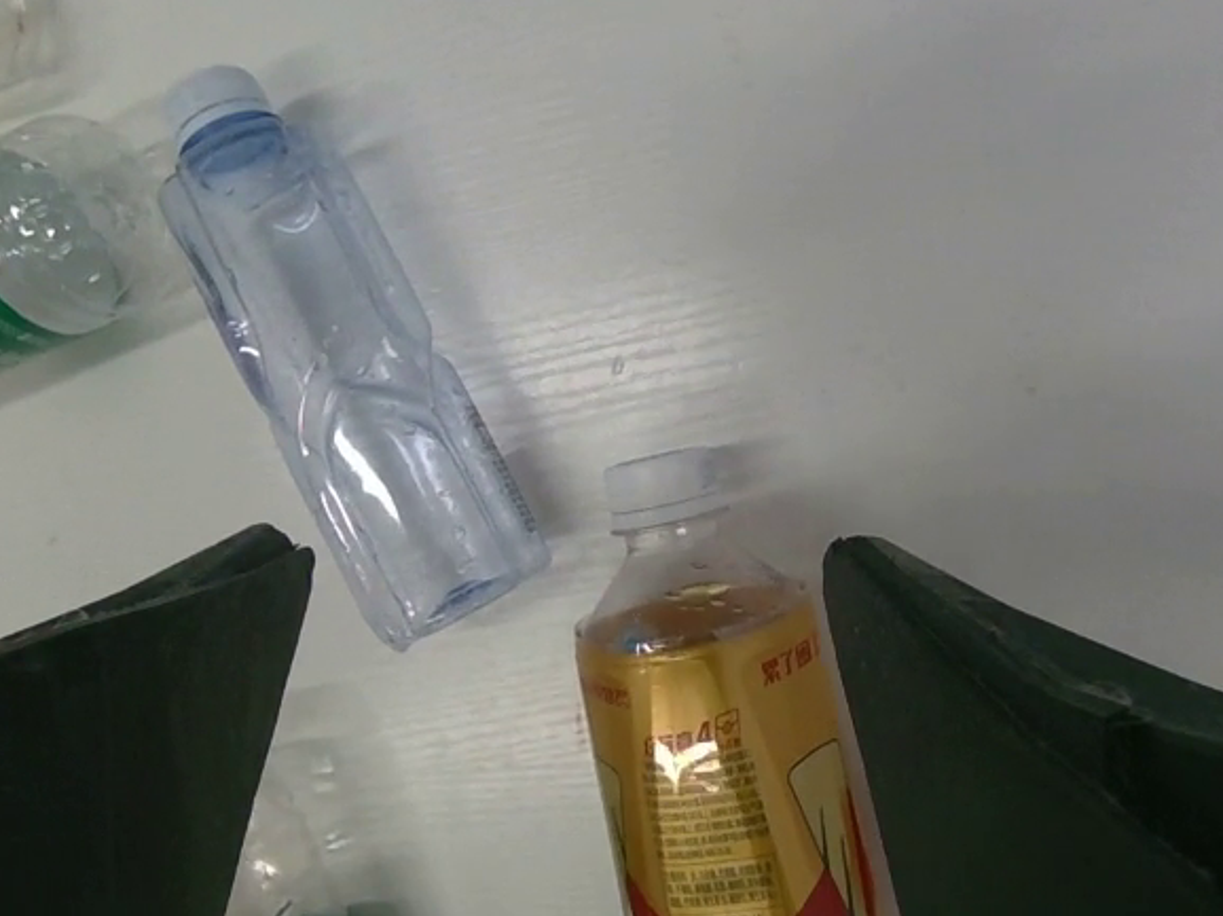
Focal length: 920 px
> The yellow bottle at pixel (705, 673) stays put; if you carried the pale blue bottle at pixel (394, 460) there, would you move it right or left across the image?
right
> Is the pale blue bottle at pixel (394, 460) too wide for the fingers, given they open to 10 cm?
no
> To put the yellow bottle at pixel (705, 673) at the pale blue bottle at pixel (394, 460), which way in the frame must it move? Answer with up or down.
up
